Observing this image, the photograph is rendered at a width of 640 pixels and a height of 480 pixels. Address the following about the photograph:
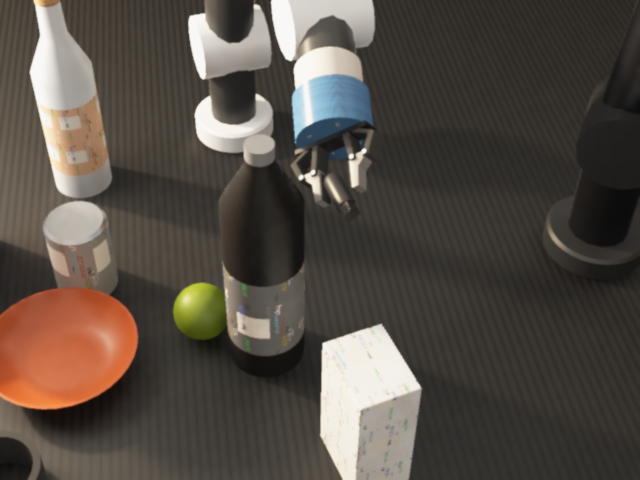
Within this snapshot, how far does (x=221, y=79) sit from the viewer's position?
1.368 metres

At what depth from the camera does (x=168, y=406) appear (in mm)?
1119

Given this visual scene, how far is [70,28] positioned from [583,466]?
108.4 cm

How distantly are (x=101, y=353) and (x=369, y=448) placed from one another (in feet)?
1.194

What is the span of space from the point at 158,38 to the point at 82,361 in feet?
2.200

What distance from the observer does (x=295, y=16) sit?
1.063 metres

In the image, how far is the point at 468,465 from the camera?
1.070m

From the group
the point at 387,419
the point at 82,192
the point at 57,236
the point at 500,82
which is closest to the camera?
the point at 387,419

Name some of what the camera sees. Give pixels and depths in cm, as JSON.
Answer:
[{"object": "plug", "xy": [341, 196], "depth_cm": 99.7}, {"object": "bottle", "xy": [263, 263], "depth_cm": 101.5}]

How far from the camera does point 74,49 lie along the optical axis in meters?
1.228

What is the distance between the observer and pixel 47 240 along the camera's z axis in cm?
116.2

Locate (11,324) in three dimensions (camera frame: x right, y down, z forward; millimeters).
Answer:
(-362, 99, 1172)

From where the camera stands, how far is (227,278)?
1062 millimetres

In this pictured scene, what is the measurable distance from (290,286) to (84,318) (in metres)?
0.290

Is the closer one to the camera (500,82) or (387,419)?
(387,419)

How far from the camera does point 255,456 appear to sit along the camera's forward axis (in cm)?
107.5

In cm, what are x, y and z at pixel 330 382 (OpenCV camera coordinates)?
(1.0, 14.2, 99.5)

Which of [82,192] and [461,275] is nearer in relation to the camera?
[461,275]
